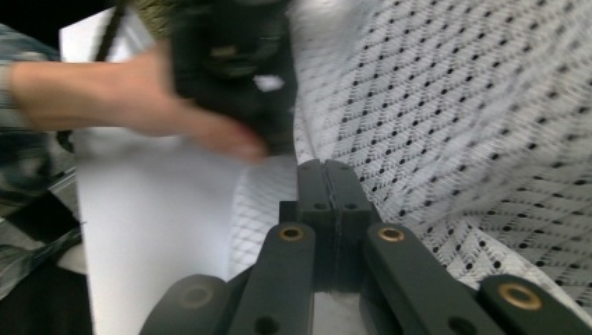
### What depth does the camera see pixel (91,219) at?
22.6 centimeters, roughly.

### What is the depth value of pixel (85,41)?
That's 42.2 centimeters.

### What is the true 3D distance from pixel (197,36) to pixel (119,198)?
Best guess: 15.5 centimeters.

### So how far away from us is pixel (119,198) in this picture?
Somewhere near 23.2 centimeters.

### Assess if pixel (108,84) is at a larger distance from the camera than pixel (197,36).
Yes

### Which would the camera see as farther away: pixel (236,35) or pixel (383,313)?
pixel (236,35)

